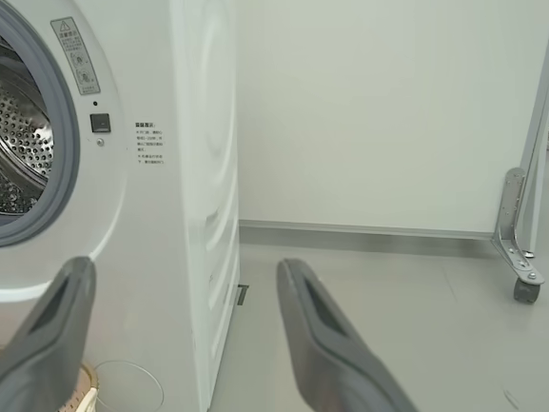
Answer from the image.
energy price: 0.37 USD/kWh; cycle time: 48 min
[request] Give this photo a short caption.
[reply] Gripper beside a front-loading washer
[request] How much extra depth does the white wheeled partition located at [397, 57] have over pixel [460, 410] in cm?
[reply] 32.1
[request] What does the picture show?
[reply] A robot gripper's two grey fingers point toward a white front-loading washing machine, with a white panel and a caster wheel on a pale floor to the right.
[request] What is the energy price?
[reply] 0.37 USD/kWh
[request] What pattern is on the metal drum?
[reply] Small round holes
